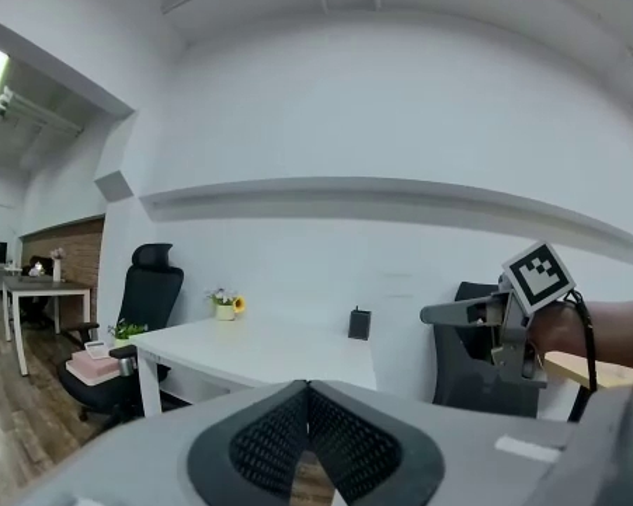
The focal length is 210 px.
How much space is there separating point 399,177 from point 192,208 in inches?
48.34

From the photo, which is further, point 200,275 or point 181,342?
point 200,275

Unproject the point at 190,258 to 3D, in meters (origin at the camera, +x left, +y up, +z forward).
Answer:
(0.800, -0.021, 1.221)

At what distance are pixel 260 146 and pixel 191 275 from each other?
86.8 centimetres

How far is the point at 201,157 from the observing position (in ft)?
3.68

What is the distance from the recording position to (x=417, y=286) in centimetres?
97.4

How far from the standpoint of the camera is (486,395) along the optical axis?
0.59 metres

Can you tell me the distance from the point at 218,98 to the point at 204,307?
1.37 meters

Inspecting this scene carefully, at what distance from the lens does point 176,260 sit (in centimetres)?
124.2

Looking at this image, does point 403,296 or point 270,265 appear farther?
point 270,265

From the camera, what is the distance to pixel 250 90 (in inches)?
44.88

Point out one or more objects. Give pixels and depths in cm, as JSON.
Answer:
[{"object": "pen holder", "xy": [360, 325], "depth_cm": 87.8}]

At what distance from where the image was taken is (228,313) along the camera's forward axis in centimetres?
97.9

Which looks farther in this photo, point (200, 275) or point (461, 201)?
point (200, 275)

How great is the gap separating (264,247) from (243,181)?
0.36 m

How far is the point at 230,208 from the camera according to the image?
121.2 cm

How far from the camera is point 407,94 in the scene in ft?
3.13

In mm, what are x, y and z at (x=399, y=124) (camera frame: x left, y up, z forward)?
(-402, 635, 939)
